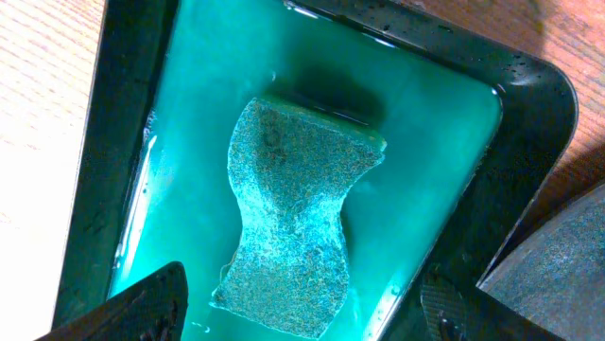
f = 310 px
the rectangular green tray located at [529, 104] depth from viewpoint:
13.7 cm.
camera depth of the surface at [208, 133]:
16.8 cm.
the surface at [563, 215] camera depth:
15.3 cm.
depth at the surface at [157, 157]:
17.2 cm.
